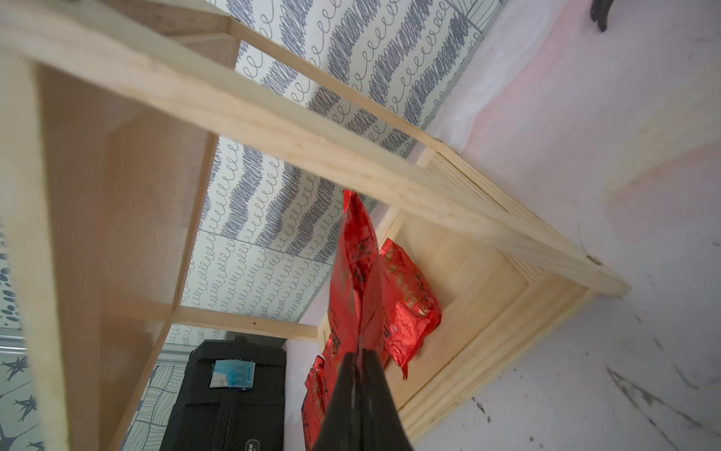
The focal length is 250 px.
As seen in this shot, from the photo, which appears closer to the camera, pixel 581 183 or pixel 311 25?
pixel 581 183

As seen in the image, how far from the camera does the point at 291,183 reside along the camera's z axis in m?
0.38

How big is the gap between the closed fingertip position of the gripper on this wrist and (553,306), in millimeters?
102

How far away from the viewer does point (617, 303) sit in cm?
12.2

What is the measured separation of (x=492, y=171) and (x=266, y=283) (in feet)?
1.50

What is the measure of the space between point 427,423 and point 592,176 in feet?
0.58

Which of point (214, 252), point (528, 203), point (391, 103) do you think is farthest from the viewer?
point (214, 252)

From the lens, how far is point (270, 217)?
0.42m

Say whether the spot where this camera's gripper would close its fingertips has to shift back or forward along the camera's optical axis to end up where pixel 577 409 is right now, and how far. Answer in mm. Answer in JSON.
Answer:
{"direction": "forward", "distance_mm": 30}

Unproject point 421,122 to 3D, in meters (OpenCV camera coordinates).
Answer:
(0.090, -0.128, 0.354)

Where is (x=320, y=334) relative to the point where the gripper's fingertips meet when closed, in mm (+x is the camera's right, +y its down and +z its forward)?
(-53, 102, 266)

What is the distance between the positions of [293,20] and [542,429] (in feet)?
1.21

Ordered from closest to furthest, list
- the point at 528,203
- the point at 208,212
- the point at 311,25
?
the point at 528,203
the point at 311,25
the point at 208,212

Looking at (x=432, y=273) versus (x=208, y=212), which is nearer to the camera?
(x=432, y=273)

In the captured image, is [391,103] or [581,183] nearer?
[581,183]

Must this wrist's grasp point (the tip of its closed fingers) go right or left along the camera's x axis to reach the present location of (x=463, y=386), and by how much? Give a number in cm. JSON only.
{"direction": "right", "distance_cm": 6.5}

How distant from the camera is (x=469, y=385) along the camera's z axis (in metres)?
0.15

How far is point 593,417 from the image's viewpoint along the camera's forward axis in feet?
0.39

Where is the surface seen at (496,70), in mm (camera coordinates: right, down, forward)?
(131, -131, 237)

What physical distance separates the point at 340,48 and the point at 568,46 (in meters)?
0.21

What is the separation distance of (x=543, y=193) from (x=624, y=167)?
1.54 inches

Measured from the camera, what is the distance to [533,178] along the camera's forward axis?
176 mm

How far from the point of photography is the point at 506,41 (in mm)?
236

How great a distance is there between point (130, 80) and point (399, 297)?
0.18 metres

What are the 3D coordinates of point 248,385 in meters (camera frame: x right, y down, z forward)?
(-0.198, 0.280, 0.459)

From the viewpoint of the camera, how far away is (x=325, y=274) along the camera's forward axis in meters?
0.52

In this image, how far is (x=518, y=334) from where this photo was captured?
0.448 ft
